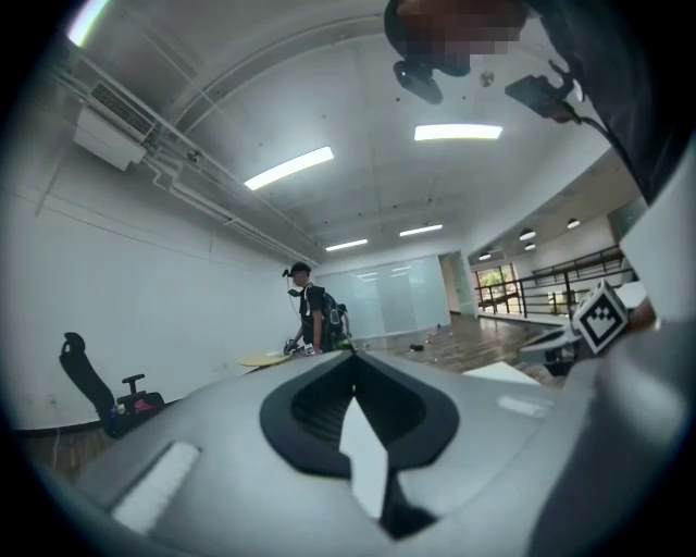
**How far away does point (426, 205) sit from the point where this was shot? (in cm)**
394.7

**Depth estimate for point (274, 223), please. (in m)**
3.666

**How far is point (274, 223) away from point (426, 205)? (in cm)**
389.4

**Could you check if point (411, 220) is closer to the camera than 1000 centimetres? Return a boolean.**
True

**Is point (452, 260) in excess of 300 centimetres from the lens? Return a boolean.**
True

